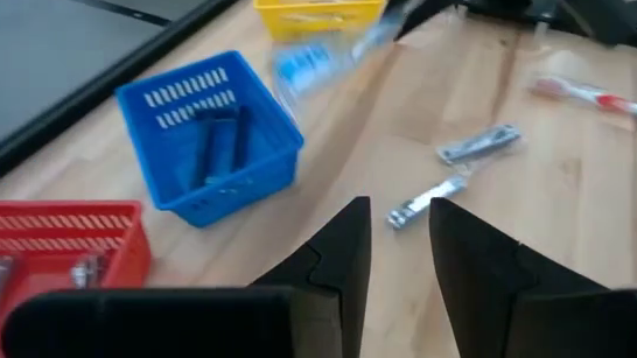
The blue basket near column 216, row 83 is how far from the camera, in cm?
37.5 cm
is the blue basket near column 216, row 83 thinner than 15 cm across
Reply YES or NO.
YES
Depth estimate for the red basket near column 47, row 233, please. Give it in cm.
27.0 cm
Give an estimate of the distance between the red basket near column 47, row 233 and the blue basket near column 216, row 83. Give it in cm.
18.4 cm
